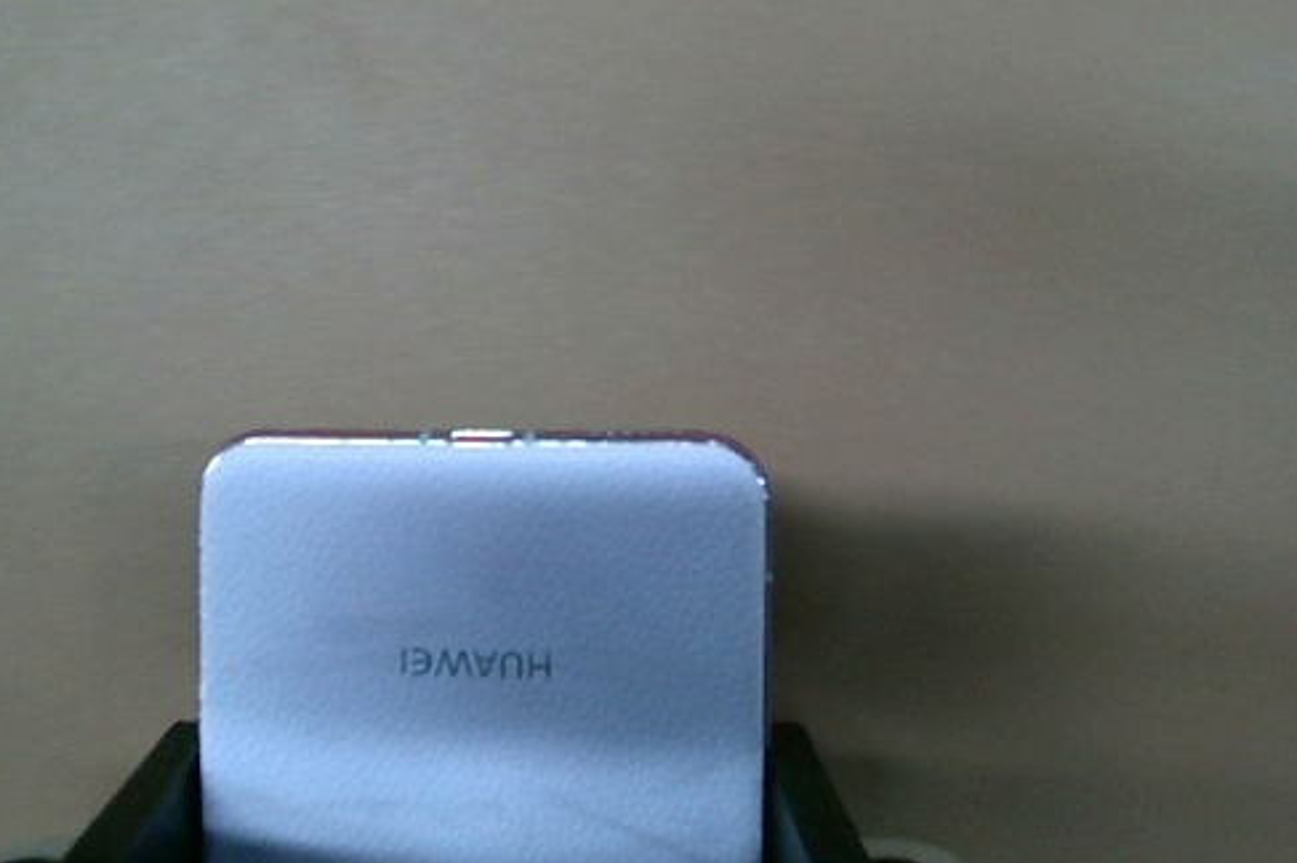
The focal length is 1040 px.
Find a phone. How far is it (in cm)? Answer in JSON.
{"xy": [486, 643], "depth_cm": 13.6}
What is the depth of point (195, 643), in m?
0.18
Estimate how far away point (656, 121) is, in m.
0.18
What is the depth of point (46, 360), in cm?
17.8
